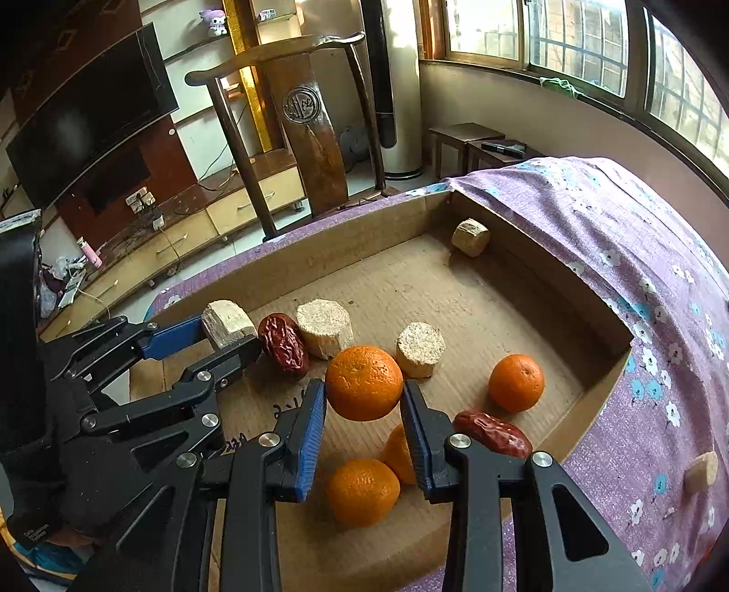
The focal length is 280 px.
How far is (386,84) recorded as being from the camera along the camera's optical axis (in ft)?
4.09

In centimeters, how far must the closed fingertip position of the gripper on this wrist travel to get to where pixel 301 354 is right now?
4.7

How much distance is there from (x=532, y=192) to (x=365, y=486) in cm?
35.6

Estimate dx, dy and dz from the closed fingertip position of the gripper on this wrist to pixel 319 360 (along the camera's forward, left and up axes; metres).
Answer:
(0.047, 0.027, 0.007)

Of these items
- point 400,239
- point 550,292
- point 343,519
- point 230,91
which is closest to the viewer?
point 343,519

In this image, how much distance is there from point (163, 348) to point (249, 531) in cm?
13.4

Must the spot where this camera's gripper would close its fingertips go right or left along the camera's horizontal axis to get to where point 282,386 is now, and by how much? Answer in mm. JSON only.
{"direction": "left", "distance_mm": 50}

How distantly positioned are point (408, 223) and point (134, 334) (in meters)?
0.23

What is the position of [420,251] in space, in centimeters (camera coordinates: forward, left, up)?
(23.4, -5.2, 5.5)

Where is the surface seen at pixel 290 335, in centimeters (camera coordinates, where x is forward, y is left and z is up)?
(16.1, 4.1, -1.2)

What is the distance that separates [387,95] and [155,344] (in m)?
1.80

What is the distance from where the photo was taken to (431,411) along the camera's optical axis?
0.09m

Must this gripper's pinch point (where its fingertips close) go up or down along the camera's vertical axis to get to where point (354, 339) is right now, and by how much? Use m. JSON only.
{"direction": "up", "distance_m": 0.020}

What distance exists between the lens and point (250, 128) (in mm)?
1455

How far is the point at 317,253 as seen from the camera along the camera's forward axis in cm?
21.2

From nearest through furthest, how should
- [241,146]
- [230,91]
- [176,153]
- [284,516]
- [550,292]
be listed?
[284,516] → [550,292] → [241,146] → [230,91] → [176,153]

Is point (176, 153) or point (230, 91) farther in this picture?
point (176, 153)

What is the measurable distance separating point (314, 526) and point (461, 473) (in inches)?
4.02

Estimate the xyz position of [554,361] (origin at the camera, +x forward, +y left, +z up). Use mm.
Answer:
(160, -136, -33)

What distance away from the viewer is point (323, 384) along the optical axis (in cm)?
11.5

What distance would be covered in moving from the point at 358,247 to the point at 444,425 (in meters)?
0.17

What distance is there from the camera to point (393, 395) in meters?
0.11

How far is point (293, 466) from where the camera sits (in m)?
0.07

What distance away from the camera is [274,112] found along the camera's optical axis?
54.77 inches

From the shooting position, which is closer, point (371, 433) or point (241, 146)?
point (371, 433)

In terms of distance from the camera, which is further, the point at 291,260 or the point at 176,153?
the point at 176,153

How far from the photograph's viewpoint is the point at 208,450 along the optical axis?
90 mm
